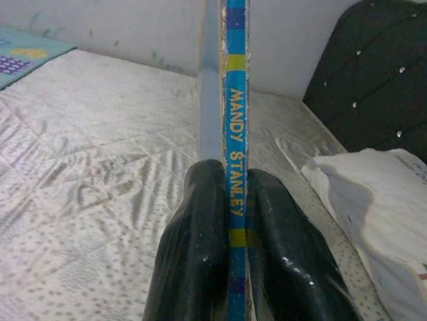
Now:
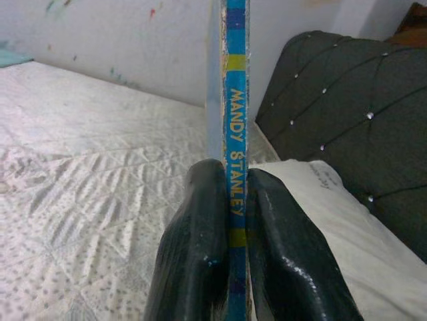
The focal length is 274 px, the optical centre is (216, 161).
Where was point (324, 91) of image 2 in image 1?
[402, 70]
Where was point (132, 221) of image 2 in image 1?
hidden
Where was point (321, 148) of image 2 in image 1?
[398, 134]
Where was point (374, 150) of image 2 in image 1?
out of view
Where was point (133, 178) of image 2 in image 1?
hidden
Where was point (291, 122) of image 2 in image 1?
[354, 105]
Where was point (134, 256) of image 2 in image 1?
hidden
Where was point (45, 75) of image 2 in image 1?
[91, 64]
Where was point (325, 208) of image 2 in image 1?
out of view
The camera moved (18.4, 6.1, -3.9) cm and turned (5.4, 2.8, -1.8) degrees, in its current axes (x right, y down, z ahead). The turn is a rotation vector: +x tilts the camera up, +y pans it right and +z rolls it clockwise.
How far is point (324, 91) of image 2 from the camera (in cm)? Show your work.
In image 1: (402, 70)
Lens distortion: small
With the camera's turn undone = (402, 70) rotated by (-5.4, -2.8, 1.8) degrees = (381, 105)
Parallax in x = 381 - 324 = 57 px
Pixels from centre = 381 - 216 = 165 px
Depth = (focal length × move right - pixels from centre × move ahead) / parallax = (274 × 18.4 - 165 × (-3.9)) / 57 = (5041.6 - (-643.5)) / 57 = 5685.1 / 57 = 99.7 cm
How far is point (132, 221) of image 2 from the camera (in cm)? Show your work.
In image 1: hidden, so can't triangulate
Depth ≈ 62.2 cm
